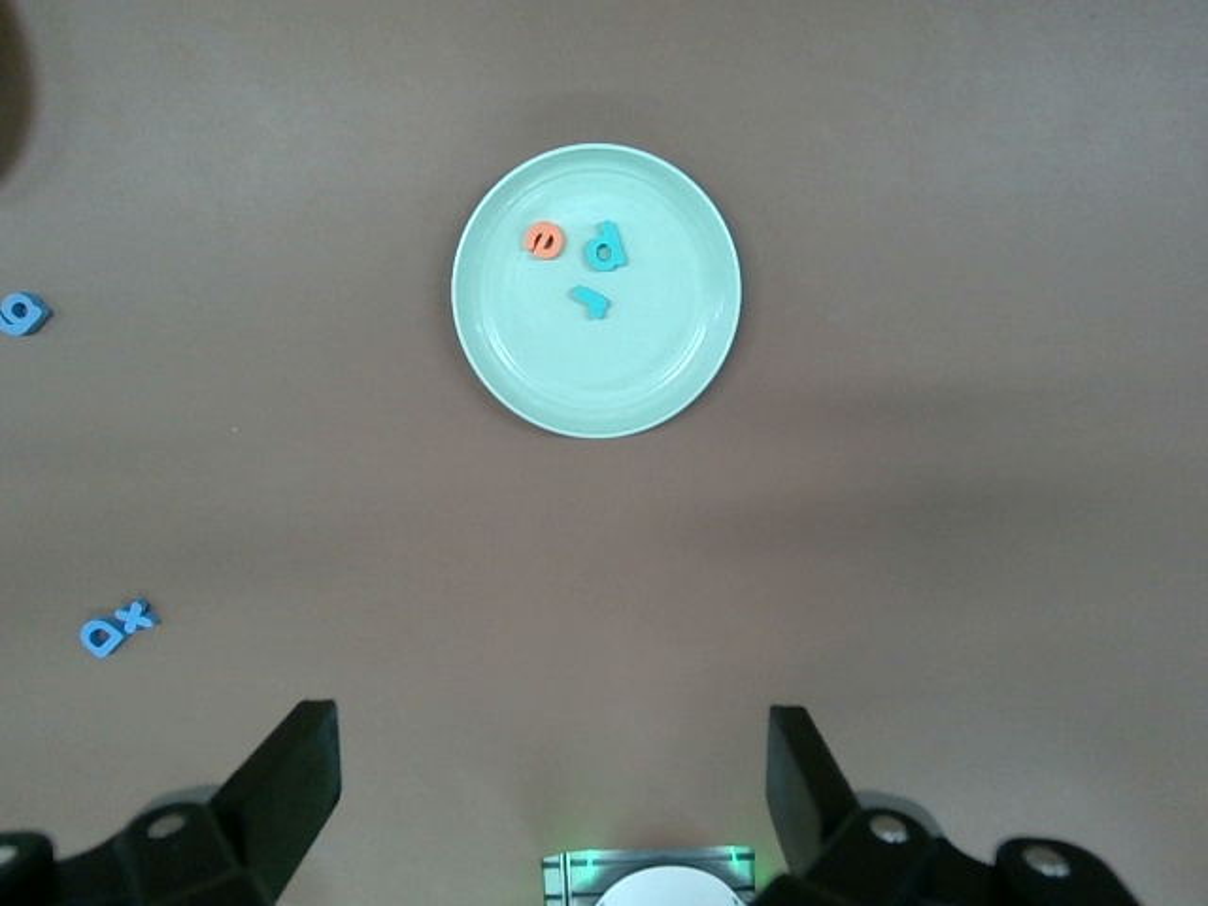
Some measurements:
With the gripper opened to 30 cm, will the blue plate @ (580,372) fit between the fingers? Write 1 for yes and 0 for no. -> 1
